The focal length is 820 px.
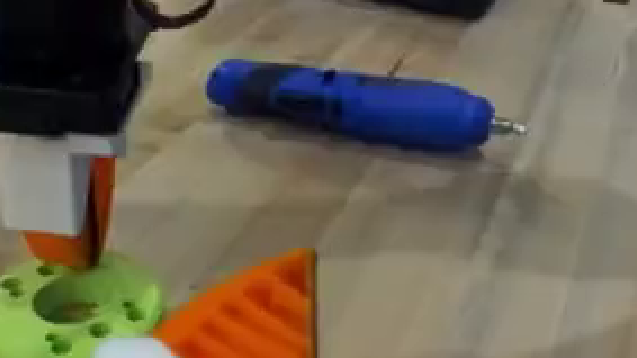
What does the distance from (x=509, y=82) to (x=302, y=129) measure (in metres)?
0.197

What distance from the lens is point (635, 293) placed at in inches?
18.03

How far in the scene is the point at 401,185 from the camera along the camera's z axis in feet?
1.780

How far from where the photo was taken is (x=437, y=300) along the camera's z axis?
444 millimetres

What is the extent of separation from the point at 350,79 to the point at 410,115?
0.052 m

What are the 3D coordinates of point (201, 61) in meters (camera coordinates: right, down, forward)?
(-0.098, -0.097, 0.696)

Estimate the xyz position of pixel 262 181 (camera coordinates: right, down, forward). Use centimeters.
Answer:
(-3.7, 0.2, 53.9)

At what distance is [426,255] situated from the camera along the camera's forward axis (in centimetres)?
47.8

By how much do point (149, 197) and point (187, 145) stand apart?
7.0cm

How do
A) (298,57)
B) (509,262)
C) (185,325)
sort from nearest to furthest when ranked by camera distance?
1. (185,325)
2. (509,262)
3. (298,57)

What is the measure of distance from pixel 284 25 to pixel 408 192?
0.974 feet

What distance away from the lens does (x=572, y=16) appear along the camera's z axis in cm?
83.2

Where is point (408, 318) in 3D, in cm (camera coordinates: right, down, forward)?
(4.8, 7.4, 43.0)

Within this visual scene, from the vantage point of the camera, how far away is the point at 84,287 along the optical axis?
41.4 centimetres

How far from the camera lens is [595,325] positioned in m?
0.433

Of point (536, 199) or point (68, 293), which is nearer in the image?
point (68, 293)

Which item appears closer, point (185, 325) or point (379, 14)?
point (185, 325)

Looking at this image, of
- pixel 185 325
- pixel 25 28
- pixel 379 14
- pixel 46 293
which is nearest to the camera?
pixel 185 325

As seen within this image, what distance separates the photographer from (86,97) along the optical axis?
31.2cm

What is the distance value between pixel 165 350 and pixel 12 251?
13.50 inches

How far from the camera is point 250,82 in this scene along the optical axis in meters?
0.595

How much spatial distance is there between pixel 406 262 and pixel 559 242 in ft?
0.324

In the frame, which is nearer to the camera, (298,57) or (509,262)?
(509,262)
